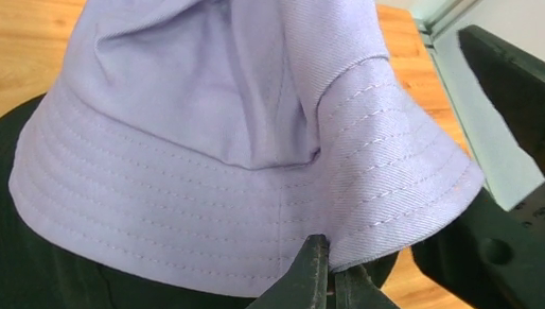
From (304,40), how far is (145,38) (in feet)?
0.306

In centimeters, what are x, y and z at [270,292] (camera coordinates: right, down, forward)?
(0.0, 2.9, 9.7)

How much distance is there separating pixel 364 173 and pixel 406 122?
21mm

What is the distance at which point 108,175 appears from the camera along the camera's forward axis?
0.198m

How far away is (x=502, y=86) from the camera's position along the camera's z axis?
6.89 inches

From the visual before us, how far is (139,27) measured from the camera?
8.15 inches

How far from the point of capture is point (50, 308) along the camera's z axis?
239mm

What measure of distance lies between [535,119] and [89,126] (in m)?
0.183

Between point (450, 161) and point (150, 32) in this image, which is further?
point (150, 32)

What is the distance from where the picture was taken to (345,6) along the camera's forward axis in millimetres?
138

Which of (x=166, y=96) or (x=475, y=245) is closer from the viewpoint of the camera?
(x=475, y=245)

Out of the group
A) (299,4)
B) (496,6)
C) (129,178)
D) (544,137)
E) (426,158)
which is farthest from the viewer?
(496,6)

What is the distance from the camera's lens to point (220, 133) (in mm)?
191

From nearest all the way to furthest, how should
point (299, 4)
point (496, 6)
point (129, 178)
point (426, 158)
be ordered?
point (426, 158) < point (299, 4) < point (129, 178) < point (496, 6)

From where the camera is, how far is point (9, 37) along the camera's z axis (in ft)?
1.453

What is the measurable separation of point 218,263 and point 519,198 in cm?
69.5

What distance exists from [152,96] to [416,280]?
43.6 cm

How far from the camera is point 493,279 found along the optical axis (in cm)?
12.4

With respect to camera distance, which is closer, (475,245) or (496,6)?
(475,245)

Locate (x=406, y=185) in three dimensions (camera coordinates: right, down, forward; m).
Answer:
(0.035, 0.008, 0.116)

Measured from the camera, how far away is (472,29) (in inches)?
6.95

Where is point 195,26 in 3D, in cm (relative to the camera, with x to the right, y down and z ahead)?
(-3.1, -5.3, 20.3)

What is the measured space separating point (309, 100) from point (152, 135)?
3.32 inches
